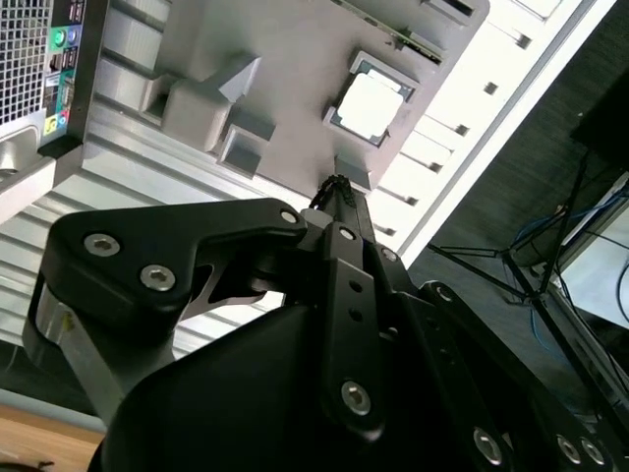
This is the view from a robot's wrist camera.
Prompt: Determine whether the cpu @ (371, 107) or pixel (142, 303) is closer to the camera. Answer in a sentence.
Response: Of the cpu @ (371, 107) and pixel (142, 303), the one in front from the camera's view is pixel (142, 303).

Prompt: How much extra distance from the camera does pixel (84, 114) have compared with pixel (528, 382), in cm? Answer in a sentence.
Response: The extra depth of pixel (84, 114) over pixel (528, 382) is 23.2 centimetres.

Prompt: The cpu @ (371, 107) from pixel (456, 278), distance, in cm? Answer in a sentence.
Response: Taking depth into account, the cpu @ (371, 107) and pixel (456, 278) are 127.9 centimetres apart.

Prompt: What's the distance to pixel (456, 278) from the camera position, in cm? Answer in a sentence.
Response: The estimated depth of pixel (456, 278) from the camera is 146.2 centimetres.

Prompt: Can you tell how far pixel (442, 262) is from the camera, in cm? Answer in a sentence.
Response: Pixel (442, 262) has a depth from the camera of 142.3 centimetres.

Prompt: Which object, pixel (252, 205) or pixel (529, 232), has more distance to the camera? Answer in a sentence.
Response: Looking at pixel (252, 205) and pixel (529, 232), the one further back is pixel (529, 232).

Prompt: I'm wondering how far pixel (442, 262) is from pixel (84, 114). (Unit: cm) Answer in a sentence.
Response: As the crow flies, pixel (84, 114) to pixel (442, 262) is 129.9 centimetres.

